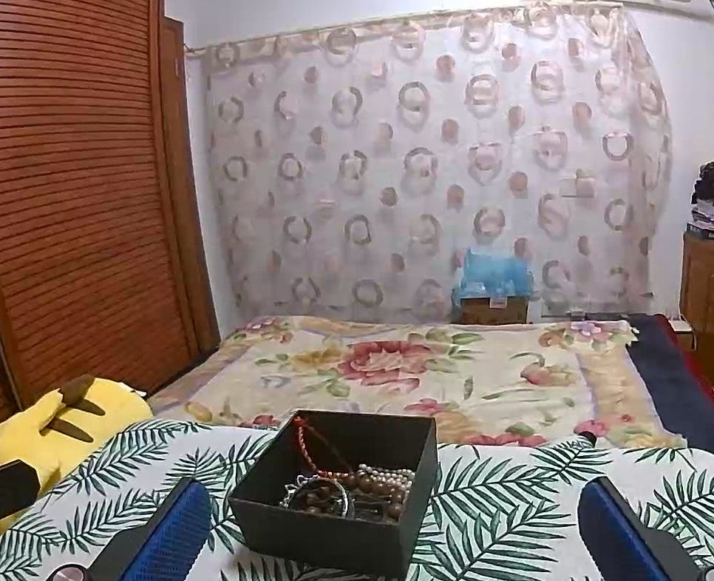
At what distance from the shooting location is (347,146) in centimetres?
216.7

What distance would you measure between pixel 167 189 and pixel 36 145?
1.780ft

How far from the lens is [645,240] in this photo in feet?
6.112

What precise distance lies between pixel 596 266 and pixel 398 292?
992 millimetres

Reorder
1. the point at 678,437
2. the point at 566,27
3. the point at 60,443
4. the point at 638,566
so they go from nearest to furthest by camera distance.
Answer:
1. the point at 638,566
2. the point at 60,443
3. the point at 678,437
4. the point at 566,27

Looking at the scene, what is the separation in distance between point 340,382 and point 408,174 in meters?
1.255

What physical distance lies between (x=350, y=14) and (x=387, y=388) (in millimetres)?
1871

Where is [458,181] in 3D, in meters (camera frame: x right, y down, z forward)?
(0.471, -0.525, 2.092)

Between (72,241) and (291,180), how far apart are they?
1.398 m

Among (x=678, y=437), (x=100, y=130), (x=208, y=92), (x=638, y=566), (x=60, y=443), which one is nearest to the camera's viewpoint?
(x=638, y=566)

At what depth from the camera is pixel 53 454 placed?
0.596 meters

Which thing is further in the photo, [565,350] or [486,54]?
[486,54]

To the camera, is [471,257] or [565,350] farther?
[471,257]

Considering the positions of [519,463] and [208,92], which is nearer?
[519,463]

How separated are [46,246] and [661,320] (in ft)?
5.938

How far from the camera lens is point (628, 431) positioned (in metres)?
0.794

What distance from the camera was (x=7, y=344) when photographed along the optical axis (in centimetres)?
77.7

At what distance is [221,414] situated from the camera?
1054 mm

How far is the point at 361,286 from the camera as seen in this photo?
2.325m

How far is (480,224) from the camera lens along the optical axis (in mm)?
2118

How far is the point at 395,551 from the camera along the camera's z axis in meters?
0.255

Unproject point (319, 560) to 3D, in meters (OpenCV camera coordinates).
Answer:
(-0.030, 0.189, 0.281)

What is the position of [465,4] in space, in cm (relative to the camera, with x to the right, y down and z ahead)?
(48.0, -140.8, 185.6)
